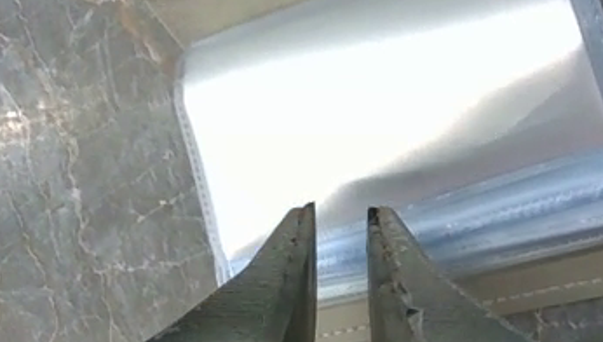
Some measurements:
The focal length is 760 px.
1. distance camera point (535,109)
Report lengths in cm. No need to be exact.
15 centimeters
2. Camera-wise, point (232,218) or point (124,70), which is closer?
point (232,218)
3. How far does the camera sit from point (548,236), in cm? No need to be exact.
15 centimeters
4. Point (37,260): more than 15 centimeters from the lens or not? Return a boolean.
true
